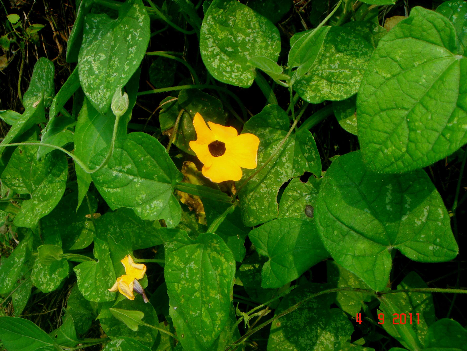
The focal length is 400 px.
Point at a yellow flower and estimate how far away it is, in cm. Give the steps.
Position in the image: (223, 150)
Edges: (193, 126), (253, 168)
Apparent span = √((253 − 193)² + (168 − 126)²) = 73 px
Actual span ≈ 4.1 cm
Depth = focal length × actual span ÷ apparent span = 400 × 4.1 ÷ 73 = 22.5 cm
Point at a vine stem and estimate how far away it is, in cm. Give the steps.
Position in the image: (277, 148)
Edges: (237, 194), (304, 110)
Apparent span = √((304 − 237)² + (194 − 110)²) = 107 px
Actual span ≈ 6.3 cm
Depth = focal length × actual span ÷ apparent span = 400 × 6.3 ÷ 107 = 23.6 cm
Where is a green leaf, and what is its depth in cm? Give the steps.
Position in the image: (98, 133)
Edges: (78, 206), (138, 69)
Apparent span = √((138 − 78)² + (206 − 69)²) = 150 px
Actual span ≈ 9.7 cm
Depth = focal length × actual span ÷ apparent span = 400 × 9.7 ÷ 150 = 25.9 cm
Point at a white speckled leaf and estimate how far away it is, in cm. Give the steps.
Position in the image: (380, 218)
Edges: (319, 197), (457, 248)
Apparent span = √((457 − 319)² + (248 − 197)²) = 147 px
Actual span ≈ 7.8 cm
Depth = focal length × actual span ÷ apparent span = 400 × 7.8 ÷ 147 = 21.2 cm
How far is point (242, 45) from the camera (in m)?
0.238
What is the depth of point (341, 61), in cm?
22.9
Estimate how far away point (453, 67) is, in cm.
19.0
